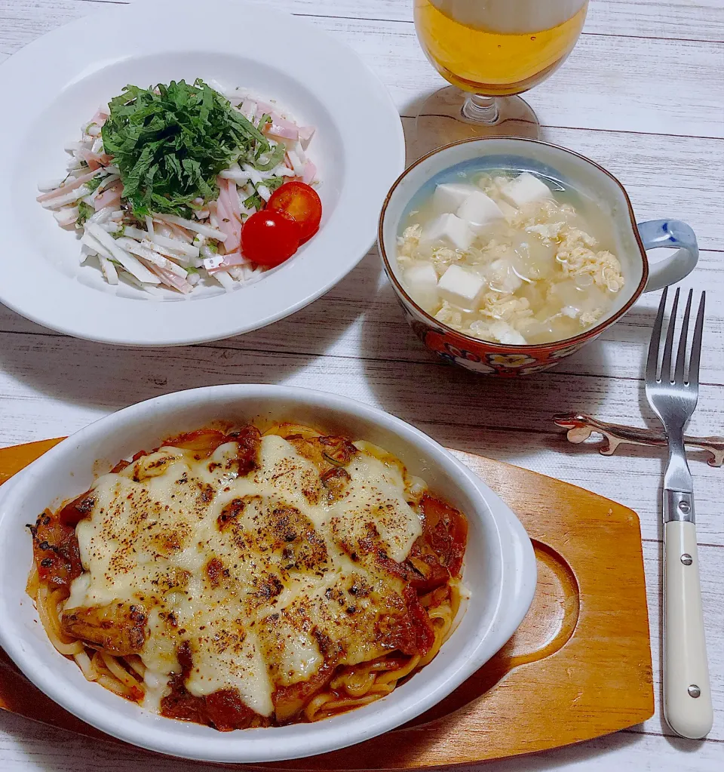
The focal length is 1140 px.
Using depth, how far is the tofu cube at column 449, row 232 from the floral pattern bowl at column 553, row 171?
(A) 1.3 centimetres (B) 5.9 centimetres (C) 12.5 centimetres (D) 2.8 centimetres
(B)
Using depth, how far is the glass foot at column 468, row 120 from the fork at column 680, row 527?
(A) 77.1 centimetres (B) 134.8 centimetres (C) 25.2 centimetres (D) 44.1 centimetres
(C)
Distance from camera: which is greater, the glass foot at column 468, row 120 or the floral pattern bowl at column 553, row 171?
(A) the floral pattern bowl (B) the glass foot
(B)
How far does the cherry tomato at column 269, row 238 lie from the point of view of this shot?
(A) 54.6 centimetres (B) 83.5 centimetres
(A)
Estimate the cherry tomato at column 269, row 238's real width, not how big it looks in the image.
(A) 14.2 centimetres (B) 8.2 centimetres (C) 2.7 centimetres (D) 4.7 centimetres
(C)
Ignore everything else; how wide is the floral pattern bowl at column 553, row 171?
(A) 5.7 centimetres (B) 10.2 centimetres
(B)
